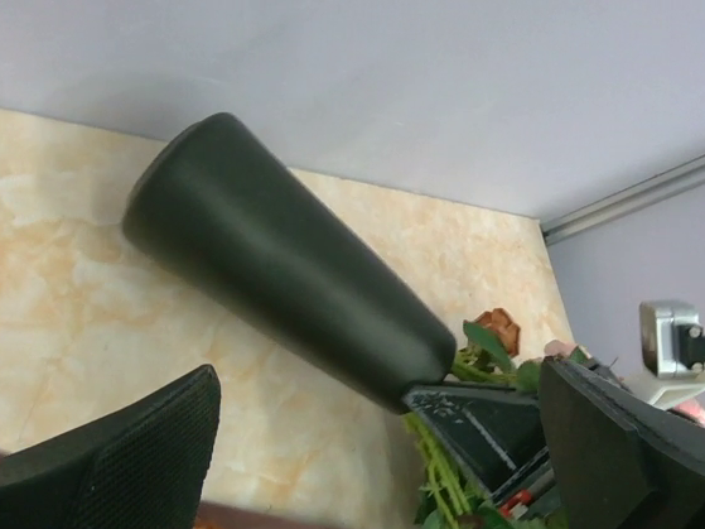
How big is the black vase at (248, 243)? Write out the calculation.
Physical span ≈ 20.0 cm
Opposite edges: (158, 155), (403, 394)
Apparent span = √((403 − 158)² + (394 − 155)²) = 342 px
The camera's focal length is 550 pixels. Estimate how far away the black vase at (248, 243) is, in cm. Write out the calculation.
Distance = focal length × physical span / apparent span = 550 × 20.0 / 342 = 32.2 cm
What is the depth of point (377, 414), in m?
0.460
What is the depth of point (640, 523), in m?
0.093
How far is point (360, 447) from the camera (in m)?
0.435
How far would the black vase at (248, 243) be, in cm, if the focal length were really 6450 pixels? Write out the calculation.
Distance = focal length × physical span / apparent span = 6450 × 20.0 / 342 = 377.2 cm
